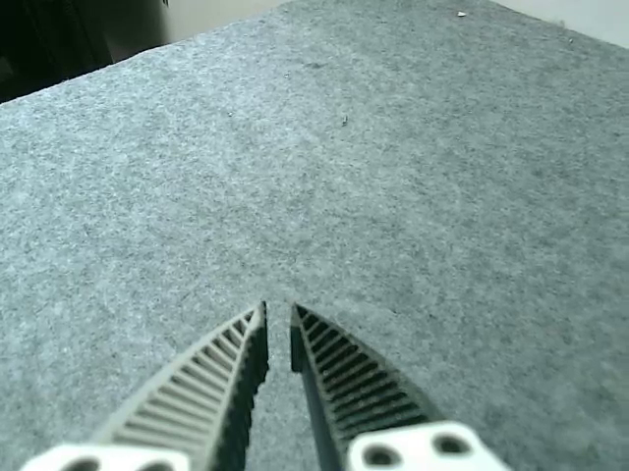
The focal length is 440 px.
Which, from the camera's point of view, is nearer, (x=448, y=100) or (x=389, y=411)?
(x=389, y=411)

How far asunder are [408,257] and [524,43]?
0.26 m

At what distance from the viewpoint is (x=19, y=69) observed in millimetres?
935

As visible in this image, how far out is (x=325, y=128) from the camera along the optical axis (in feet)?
0.99

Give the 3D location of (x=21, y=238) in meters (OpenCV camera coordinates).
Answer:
(-0.161, 0.001, 0.246)

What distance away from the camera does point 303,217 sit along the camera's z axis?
0.25 meters

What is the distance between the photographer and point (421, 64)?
0.35 meters

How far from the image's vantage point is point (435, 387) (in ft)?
0.61

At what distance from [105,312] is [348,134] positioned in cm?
18.1

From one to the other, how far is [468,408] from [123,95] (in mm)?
314

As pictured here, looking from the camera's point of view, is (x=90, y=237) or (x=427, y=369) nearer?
(x=427, y=369)

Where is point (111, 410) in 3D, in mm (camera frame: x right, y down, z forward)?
(-83, 71, 182)

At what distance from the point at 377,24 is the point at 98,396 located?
364mm

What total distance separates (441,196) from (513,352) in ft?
0.32

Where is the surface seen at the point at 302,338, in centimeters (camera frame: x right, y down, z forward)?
(-0.3, 2.6, 11.4)

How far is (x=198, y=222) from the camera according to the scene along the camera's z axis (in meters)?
0.25

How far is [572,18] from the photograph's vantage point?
1.328 feet

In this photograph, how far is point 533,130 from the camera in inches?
11.64

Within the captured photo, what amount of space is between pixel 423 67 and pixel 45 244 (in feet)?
0.95

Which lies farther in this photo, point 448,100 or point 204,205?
point 448,100

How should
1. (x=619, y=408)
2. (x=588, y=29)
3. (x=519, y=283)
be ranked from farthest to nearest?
(x=588, y=29)
(x=519, y=283)
(x=619, y=408)

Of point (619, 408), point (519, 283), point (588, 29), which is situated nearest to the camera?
point (619, 408)

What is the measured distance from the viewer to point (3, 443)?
17.5 centimetres
